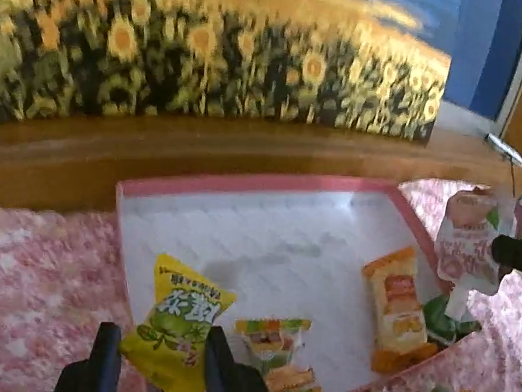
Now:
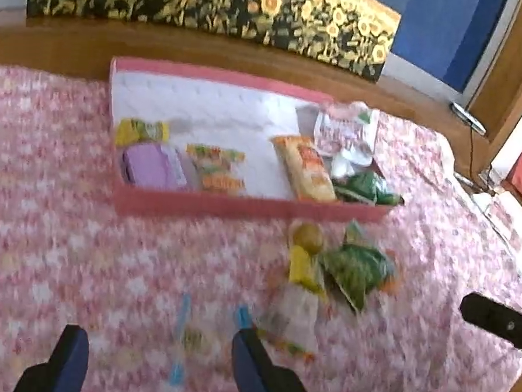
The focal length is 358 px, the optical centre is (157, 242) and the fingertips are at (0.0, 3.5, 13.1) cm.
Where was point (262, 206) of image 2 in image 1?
out of view
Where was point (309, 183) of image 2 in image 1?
[389, 332]
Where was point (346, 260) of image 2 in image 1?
out of view
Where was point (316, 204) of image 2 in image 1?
[396, 368]
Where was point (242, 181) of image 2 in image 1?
[310, 371]
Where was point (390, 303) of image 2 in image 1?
out of view
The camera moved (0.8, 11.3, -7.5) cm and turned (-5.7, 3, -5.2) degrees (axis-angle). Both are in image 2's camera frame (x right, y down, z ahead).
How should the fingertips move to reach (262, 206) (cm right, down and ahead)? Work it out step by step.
Match in image 1: out of view, so can't triangulate
Depth ≈ 27.0 cm
Right of the camera ≈ 8.2 cm
Down from the camera ≈ -2.8 cm
Offset = (right, down, depth) - fingertips = (8.2, -2.8, 27.0) - (0.0, 3.5, 13.1) = (8.2, -6.3, 13.9) cm
Between the fingers? no
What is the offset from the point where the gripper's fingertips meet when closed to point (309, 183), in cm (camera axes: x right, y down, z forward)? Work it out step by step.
Match in image 1: (389, 332)
Lens distortion: too large to triangulate
Depth ≈ 29.7 cm
Right of the camera ≈ 13.7 cm
Down from the camera ≈ -5.3 cm
Offset = (right, down, depth) - fingertips = (13.7, -5.3, 29.7) - (0.0, 3.5, 13.1) = (13.7, -8.8, 16.6) cm
Between the fingers? no
